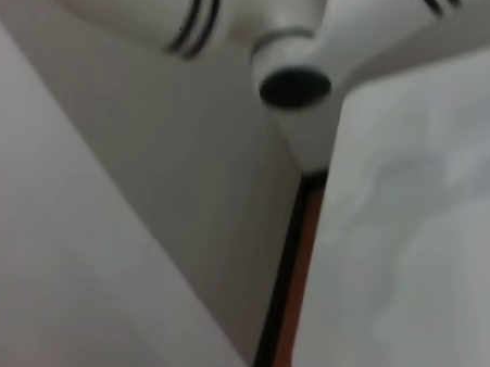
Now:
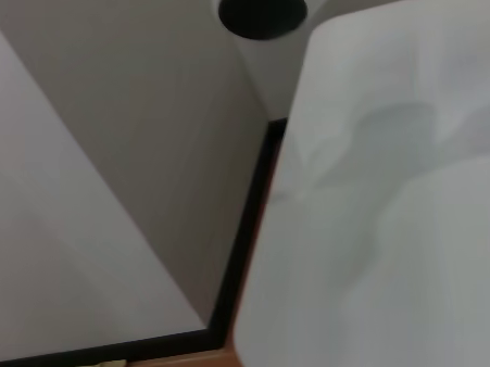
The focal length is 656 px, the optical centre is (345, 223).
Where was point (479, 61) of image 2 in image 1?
[486, 116]
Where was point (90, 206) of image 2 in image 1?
[142, 259]
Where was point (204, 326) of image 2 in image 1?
out of view
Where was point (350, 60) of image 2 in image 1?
[374, 119]
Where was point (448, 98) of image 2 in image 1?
[459, 149]
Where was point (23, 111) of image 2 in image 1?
[82, 174]
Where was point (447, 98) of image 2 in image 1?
[458, 149]
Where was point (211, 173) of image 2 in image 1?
[250, 223]
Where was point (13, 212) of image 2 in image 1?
[71, 267]
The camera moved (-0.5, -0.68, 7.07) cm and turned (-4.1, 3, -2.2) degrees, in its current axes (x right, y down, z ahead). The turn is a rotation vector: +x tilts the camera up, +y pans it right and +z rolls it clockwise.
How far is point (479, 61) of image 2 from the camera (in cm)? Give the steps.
In image 1: (486, 116)
Lens distortion: small
With the camera's turn undone = (486, 116) rotated by (4.1, -3, 2.2) degrees = (457, 73)
Disparity in x = 457 - 479 = -22 px
Pixels from centre = 457 - 345 = 112 px
Depth = (focal length × move right - pixels from centre × move ahead) / disparity = (656 × (-0.5) - 112 × 7.07) / (-22) = (-328 - 791.84) / (-22) = -1119.84 / (-22) = 50.9 cm
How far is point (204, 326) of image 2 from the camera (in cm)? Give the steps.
In image 1: out of view, so can't triangulate
Estimated depth ≈ 138.6 cm
